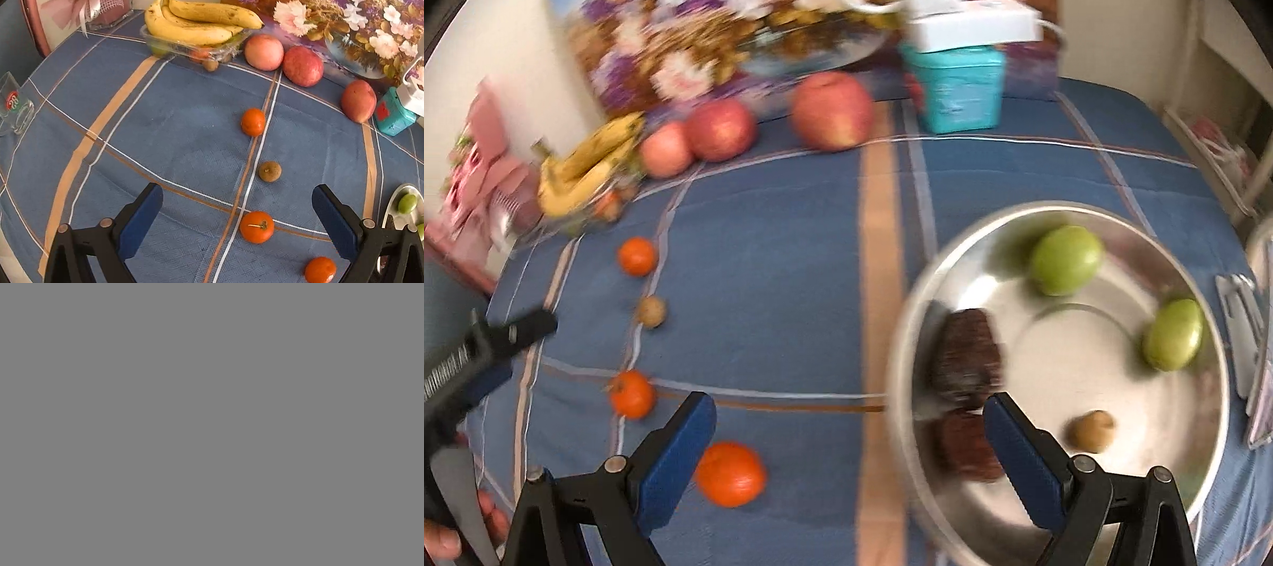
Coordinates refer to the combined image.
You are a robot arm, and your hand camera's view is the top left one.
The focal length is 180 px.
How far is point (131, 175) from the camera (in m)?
0.189
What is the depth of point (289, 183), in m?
0.218
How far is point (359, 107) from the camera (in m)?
0.265
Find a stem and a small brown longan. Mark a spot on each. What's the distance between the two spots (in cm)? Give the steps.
Stem: at (264, 225), depth ≈ 16.3 cm
Small brown longan: at (270, 171), depth ≈ 20.4 cm
Gap across the image ≈ 4.9 cm
Depth gap = 20.4 - 16.3 = 4.1 cm
Straight-line distance = √(gap across the image² + depth gap²) = √(4.9² + 4.1²) = 6.4 cm
